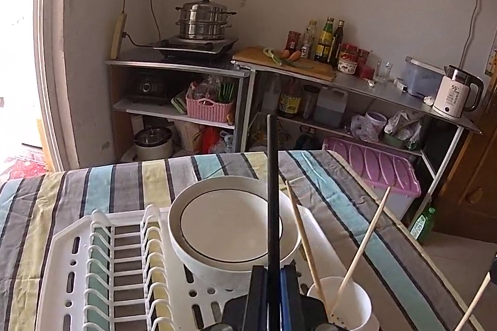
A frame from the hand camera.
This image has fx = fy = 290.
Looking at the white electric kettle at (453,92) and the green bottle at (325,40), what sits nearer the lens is the white electric kettle.
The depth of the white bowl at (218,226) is 33.8 cm.
